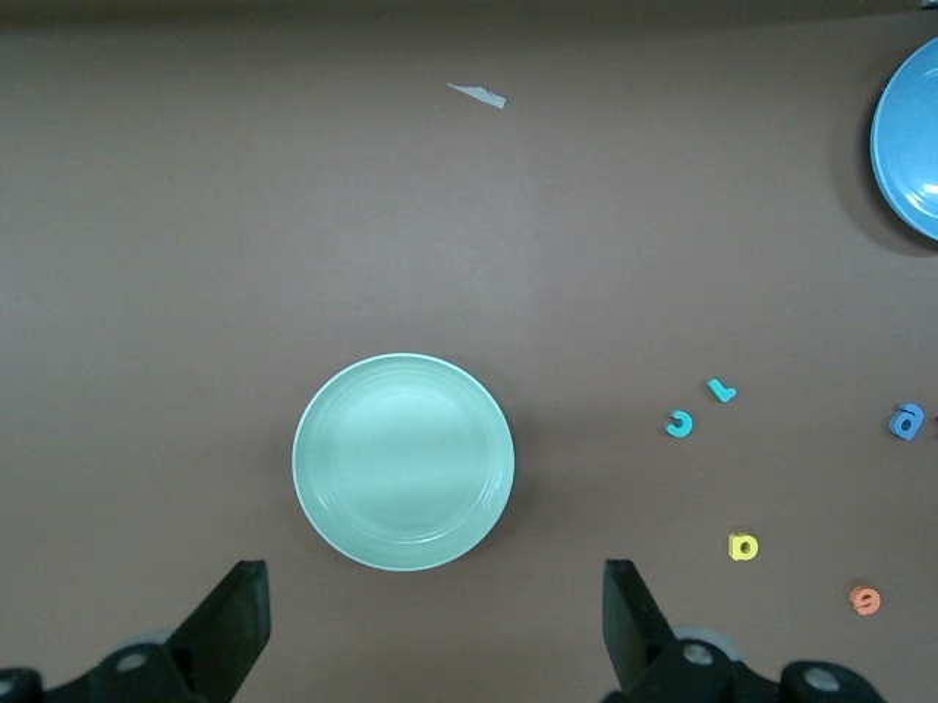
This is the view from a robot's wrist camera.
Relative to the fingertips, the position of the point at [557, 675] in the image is lower.
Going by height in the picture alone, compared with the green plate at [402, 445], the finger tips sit lower.
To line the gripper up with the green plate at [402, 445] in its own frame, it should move 57 millimeters left and 52 millimeters down.
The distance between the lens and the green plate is 529 millimeters.
